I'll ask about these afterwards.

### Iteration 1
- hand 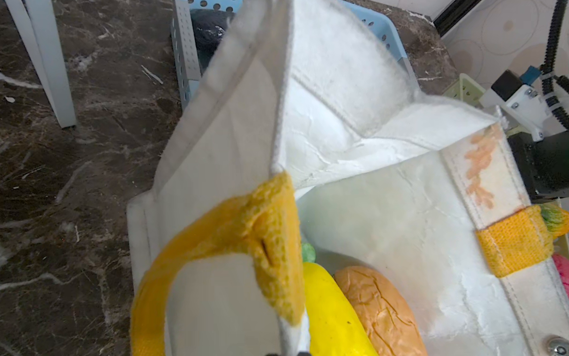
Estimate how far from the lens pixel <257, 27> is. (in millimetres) Pixel <257, 27> has a depth from the camera of 100 mm.
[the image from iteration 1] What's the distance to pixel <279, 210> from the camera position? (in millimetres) The z-distance from the camera to pixel <279, 210> is 77 mm.
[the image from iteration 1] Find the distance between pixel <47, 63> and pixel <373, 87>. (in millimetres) The estimated distance from pixel <373, 87> to pixel <47, 63> is 212 mm.

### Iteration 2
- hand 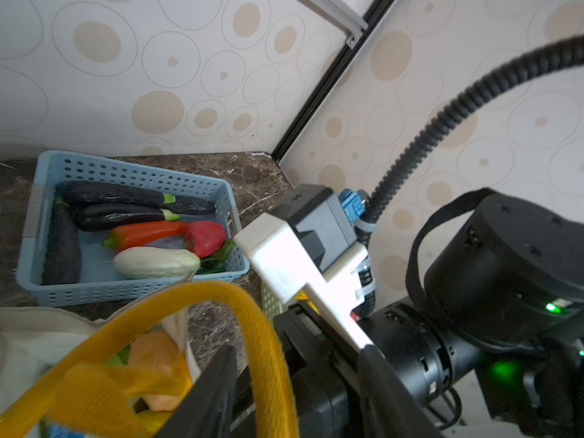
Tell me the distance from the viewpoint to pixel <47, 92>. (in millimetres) Looking through the camera, pixel <47, 92> is about 387 mm away.
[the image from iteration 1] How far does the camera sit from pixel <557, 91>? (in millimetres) Seen from the camera, pixel <557, 91> lies at a depth of 357 mm.
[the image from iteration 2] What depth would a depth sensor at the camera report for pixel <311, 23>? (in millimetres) The camera is separated from pixel <311, 23> by 561 mm.
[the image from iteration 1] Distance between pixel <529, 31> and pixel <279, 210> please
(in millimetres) distance from pixel <529, 31> to pixel <279, 210> is roughly 798 mm
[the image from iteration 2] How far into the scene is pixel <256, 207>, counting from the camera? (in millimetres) Along the camera's viewing axis, pixel <256, 207> is 680 mm out.
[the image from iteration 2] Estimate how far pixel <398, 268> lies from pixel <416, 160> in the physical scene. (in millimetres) The straight-line distance between pixel <416, 160> and pixel <398, 268> is 693 mm.
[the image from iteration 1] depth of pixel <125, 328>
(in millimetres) From the lens, pixel <125, 328> is about 236 mm away.
